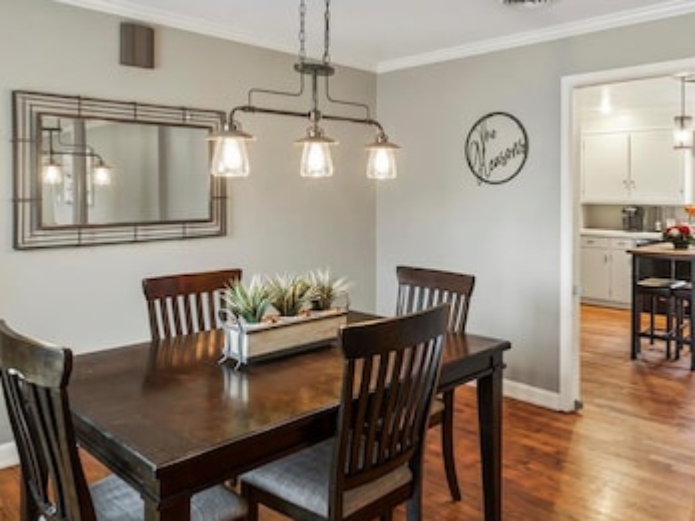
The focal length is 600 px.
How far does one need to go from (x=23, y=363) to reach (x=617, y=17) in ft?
11.0

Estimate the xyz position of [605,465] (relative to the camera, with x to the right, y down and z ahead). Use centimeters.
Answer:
(132, 103, 311)

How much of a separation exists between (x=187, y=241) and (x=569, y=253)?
2.37 meters

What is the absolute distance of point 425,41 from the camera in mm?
3983

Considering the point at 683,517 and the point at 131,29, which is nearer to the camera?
the point at 683,517

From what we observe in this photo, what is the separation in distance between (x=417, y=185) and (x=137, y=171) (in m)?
2.05

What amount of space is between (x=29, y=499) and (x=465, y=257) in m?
3.06

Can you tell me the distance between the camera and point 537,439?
11.3ft

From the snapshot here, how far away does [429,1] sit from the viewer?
311cm

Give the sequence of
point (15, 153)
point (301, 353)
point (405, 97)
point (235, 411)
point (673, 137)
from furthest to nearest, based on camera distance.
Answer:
point (673, 137), point (405, 97), point (15, 153), point (301, 353), point (235, 411)

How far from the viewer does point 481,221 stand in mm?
4188

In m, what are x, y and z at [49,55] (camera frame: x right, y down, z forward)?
(-1.53, -1.06, 3.10)

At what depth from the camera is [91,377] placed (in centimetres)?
216

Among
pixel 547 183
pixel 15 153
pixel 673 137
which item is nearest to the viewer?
pixel 15 153

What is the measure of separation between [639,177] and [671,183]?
1.24 ft

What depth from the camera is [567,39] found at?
3562 mm

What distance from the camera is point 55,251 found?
3240 mm

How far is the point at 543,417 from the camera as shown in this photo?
377cm

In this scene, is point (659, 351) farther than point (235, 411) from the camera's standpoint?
Yes

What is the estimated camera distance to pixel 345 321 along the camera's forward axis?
2640 millimetres

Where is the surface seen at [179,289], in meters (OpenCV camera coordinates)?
(-0.78, 0.12, 2.89)

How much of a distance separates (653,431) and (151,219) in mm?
3175

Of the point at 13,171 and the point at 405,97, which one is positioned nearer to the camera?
the point at 13,171
